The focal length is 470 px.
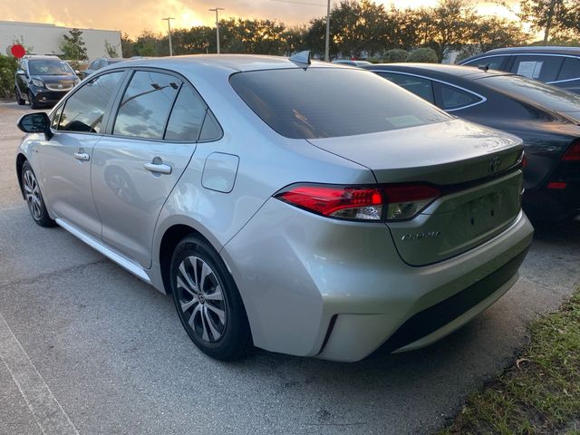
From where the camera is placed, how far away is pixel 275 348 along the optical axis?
223 centimetres

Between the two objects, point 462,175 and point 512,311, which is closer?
point 462,175

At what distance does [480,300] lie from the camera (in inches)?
92.4

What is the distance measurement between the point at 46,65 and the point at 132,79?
16.0 m

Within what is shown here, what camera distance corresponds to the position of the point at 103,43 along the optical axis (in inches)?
2682

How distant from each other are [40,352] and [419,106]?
2.71m

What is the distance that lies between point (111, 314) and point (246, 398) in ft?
4.12

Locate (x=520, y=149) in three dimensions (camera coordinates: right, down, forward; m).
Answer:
(1.24, -0.37, 2.53)

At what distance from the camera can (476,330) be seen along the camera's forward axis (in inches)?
115

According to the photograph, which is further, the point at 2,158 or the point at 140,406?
the point at 2,158

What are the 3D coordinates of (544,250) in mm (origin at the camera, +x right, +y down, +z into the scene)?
(2248, 292, 4152)

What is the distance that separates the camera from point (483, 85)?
4500mm

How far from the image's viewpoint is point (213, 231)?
2293mm

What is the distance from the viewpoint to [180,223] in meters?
2.53

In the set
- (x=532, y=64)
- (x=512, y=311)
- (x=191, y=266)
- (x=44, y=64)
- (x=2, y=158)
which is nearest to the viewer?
(x=191, y=266)

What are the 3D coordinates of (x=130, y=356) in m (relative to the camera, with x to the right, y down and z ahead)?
(-0.92, 0.80, 2.69)

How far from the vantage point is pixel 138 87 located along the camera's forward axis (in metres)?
3.12

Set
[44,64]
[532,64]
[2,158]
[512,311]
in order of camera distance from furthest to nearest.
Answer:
[44,64]
[2,158]
[532,64]
[512,311]

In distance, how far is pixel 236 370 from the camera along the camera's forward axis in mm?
2584

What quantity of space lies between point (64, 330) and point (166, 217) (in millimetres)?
1053

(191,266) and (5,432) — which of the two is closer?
(5,432)

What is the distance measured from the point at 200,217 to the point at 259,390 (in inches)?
37.3

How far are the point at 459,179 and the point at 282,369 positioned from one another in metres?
1.39
